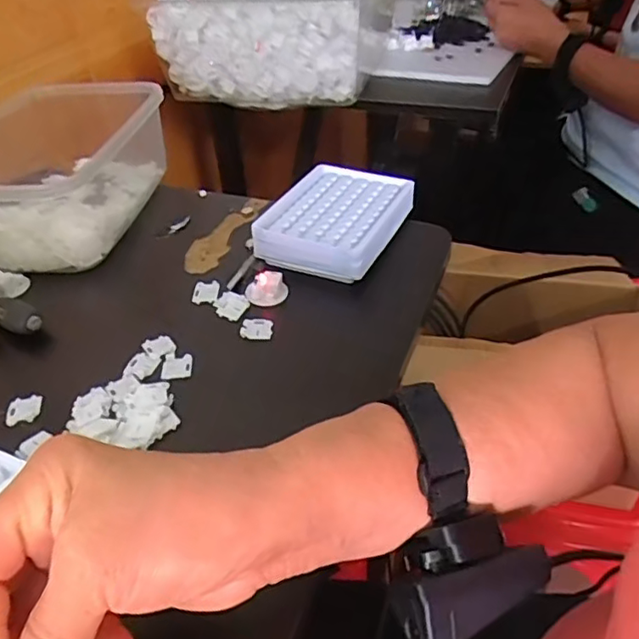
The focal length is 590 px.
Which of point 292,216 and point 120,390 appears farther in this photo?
point 292,216

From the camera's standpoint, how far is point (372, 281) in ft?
1.60

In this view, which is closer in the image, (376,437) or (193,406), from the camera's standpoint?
(376,437)

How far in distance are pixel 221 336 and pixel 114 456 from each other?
0.693 ft

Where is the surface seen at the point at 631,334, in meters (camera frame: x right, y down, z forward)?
(0.169, 0.008, 0.319)

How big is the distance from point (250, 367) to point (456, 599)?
8.32 inches

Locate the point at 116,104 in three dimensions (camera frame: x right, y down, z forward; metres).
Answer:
(-0.257, -0.272, 0.737)

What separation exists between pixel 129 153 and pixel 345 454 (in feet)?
1.66

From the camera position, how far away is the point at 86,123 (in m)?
0.76

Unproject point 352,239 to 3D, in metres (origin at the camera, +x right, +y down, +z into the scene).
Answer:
(0.026, -0.064, 0.469)

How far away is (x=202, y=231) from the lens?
54.5cm

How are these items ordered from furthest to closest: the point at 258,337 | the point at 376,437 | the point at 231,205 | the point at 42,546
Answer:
the point at 231,205 > the point at 258,337 > the point at 376,437 > the point at 42,546

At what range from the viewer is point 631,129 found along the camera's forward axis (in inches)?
31.95

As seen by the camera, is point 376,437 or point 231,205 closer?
point 376,437

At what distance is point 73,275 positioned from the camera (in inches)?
20.12

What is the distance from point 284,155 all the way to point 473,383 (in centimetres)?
111.4

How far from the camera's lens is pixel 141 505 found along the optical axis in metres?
0.21

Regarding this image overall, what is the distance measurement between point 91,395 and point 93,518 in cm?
20.7

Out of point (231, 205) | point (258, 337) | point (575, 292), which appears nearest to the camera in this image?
point (258, 337)

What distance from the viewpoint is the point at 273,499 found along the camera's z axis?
222 mm

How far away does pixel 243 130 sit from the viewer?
1.29 metres

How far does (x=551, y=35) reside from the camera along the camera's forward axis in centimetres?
85.9

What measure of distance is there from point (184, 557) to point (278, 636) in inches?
4.45
